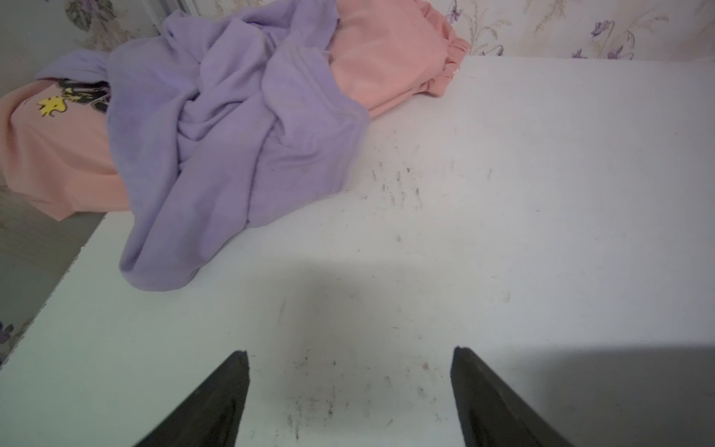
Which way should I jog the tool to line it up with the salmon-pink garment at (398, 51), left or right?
Right.
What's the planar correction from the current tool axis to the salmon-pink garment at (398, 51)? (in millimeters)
Right 51 millimeters / up 117 millimeters.
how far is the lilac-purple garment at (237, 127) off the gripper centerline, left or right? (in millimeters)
Left 90 millimeters.
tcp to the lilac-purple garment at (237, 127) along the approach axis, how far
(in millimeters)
Approximately 149 millimeters.
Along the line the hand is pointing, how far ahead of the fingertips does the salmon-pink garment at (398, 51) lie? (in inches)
Approximately 9.5 inches.
